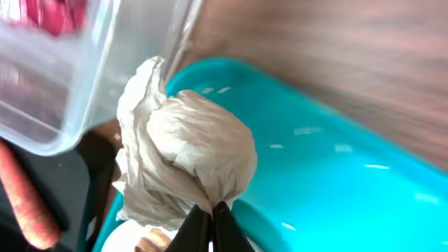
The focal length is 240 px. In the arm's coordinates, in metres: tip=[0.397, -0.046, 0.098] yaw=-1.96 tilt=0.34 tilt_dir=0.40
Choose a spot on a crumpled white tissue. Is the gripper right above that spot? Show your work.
Crumpled white tissue: at (185, 152)
Going straight down, the gripper lands at: (242, 141)
Gap right in the image ≈ -0.010 m
Gap up in the image ≈ 0.023 m, after correcting for the viewing angle (in raw pixels, the point is below the landing spot)
Image right, in the arm's axes = (cos(yaw), sin(yaw)) = (cos(-1.96), sin(-1.96)) = (-0.379, -0.925)
Image up, in the arm's axes = (-sin(yaw), cos(yaw)) = (0.925, -0.379)
Move = gap right × image right + gap up × image up = -0.010 × (-0.379, -0.925) + 0.023 × (0.925, -0.379) = (0.025, 0.001) m
New position = tip + move = (0.397, -0.046) + (0.025, 0.001) = (0.422, -0.045) m
Distance to move = √(0.025² + 0.001²) = 0.025 m
Lined up (within 0.02 m)? 0.025 ≥ 0.02, so no
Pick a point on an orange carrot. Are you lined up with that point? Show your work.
Orange carrot: at (19, 191)
Going straight down, the gripper lands at: (242, 141)
Gap right in the image ≈ -0.225 m
Gap up in the image ≈ -0.068 m
Image right, in the arm's axes = (cos(yaw), sin(yaw)) = (cos(-1.96), sin(-1.96)) = (-0.379, -0.925)
Image up, in the arm's axes = (-sin(yaw), cos(yaw)) = (0.925, -0.379)
Move = gap right × image right + gap up × image up = -0.225 × (-0.379, -0.925) + (-0.068) × (0.925, -0.379) = (0.022, 0.234) m
New position = tip + move = (0.397, -0.046) + (0.022, 0.234) = (0.419, 0.188) m
Distance to move = √(0.022² + 0.234²) = 0.235 m
Lined up (within 0.02 m)? 0.235 ≥ 0.02, so no
